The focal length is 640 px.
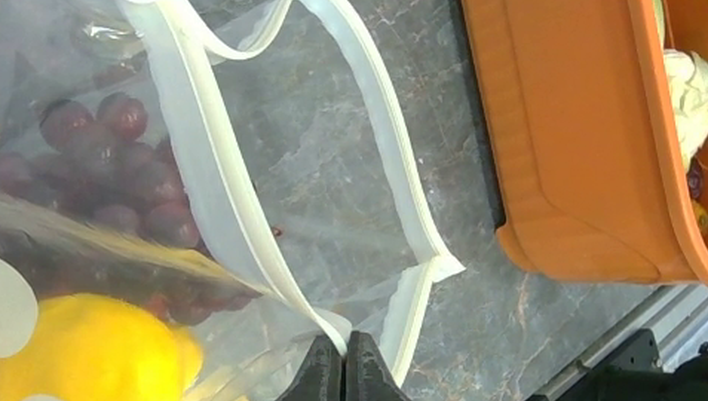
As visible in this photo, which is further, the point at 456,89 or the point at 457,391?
the point at 456,89

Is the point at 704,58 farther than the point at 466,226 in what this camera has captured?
Yes

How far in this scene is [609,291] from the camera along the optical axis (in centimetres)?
62.0

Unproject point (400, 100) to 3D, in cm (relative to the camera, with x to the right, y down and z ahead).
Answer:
(3.4, -7.4, 49.0)

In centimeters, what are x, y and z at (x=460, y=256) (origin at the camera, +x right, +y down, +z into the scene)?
(8.4, 4.4, 50.3)

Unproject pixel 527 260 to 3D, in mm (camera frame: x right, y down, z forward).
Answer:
(144, 50, 530)

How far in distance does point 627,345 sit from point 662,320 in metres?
0.084

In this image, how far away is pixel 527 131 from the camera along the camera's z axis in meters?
0.492

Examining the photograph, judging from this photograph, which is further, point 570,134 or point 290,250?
point 570,134

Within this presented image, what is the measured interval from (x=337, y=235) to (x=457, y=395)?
16.1 cm

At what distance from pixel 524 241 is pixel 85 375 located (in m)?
0.381

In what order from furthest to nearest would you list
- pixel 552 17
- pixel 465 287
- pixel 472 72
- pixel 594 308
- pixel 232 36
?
pixel 594 308
pixel 472 72
pixel 465 287
pixel 552 17
pixel 232 36

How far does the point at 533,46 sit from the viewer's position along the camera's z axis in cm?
47.4

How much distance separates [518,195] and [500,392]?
0.524 ft

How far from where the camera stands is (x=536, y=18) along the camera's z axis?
0.468 meters

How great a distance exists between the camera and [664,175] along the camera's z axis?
39.8cm

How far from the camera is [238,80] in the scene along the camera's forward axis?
1.336ft

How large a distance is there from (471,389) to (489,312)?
0.210 ft

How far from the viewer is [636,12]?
1.303 feet

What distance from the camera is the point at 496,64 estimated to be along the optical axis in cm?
50.7

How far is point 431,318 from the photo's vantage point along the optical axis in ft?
1.552

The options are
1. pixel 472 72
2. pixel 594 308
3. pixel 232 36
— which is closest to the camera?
pixel 232 36

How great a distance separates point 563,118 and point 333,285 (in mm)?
201
